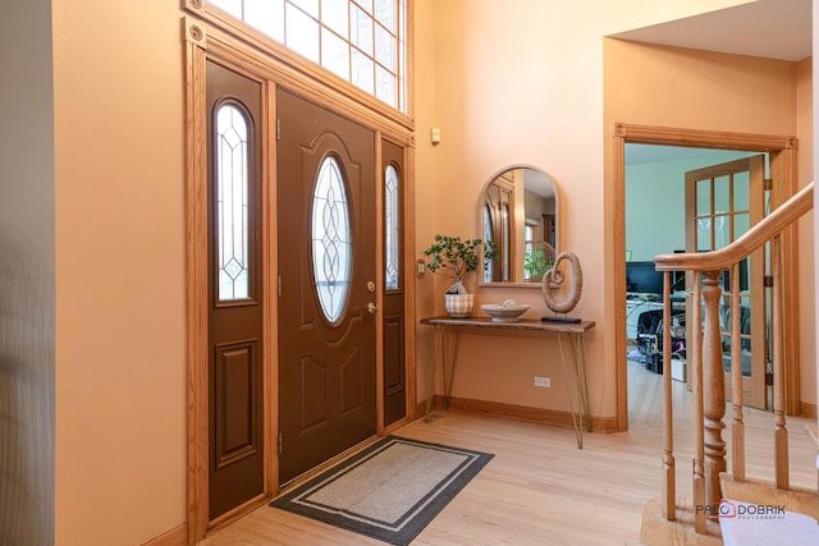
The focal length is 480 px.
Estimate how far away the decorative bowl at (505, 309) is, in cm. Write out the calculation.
Endpoints: (486, 314), (530, 305)
Actual span ~ 32.7 cm
Span in the image = sqrt((530 - 486)**2 + (314 - 305)**2) = 45 px
Depth = focal length * actual span / span in the image = 480 * 32.7 / 45 = 348.8 cm
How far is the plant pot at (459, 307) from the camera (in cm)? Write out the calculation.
Endpoints: (444, 305), (474, 305)
Actual span ~ 22.8 cm
Span in the image = 474 - 444 = 30 px
Depth = focal length * actual span / span in the image = 480 * 22.8 / 30 = 364.8 cm
